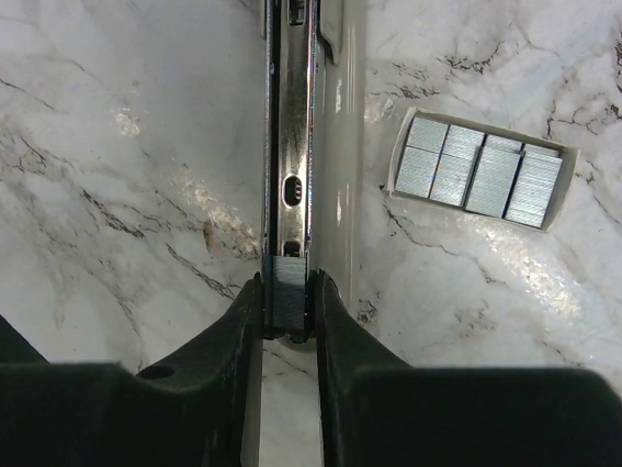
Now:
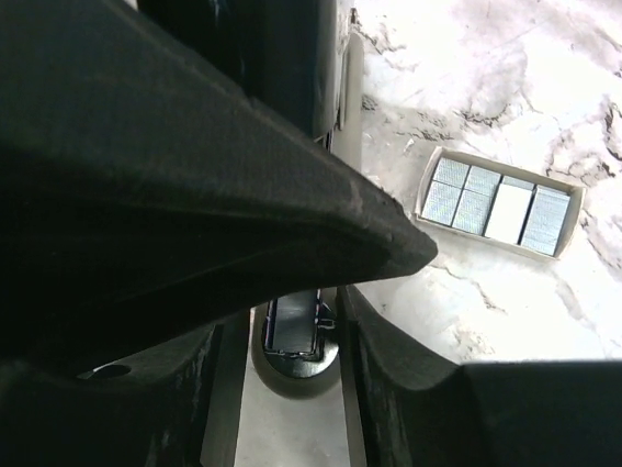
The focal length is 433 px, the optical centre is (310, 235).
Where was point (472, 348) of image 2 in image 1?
[473, 325]
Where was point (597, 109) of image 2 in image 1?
[606, 36]
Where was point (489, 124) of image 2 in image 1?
[480, 70]
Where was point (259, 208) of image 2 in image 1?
moved
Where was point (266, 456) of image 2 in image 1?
[276, 451]
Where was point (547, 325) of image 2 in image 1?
[550, 293]
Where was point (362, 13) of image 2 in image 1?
out of view
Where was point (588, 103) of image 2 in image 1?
[596, 30]
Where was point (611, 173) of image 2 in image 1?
[621, 115]
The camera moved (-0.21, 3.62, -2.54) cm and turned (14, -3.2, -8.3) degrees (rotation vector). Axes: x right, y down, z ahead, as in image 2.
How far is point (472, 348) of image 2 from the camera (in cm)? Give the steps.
Match in image 1: (473, 325)
Lens distortion: small
Corrected for the turn = (473, 325) rotated by (-14, 3.2, 8.3) degrees = (494, 476)
Parallax in y = 476 − 348 = 128 px
Pixels from centre = 476 − 235 = 241 px
Depth = (focal length × move down − pixels from centre × move ahead) ÷ parallax = (433 × 3.62 − 241 × (-2.54)) ÷ 128 = (1567.46 − (-612.14)) ÷ 128 = 2179.6 ÷ 128 = 17.0 cm
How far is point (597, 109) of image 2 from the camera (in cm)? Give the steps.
Match in image 1: (606, 36)
Lens distortion: small
Corrected for the turn = (606, 36) rotated by (-14, 3.2, 8.3) degrees = (639, 192)
Parallax in y = 192 − 109 = 83 px
Pixels from centre = 192 − 235 = -43 px
Depth = (focal length × move down − pixels from centre × move ahead) ÷ parallax = (433 × 3.62 − (-43) × (-2.54)) ÷ 83 = (1567.46 − 109.22) ÷ 83 = 1458.24 ÷ 83 = 17.6 cm
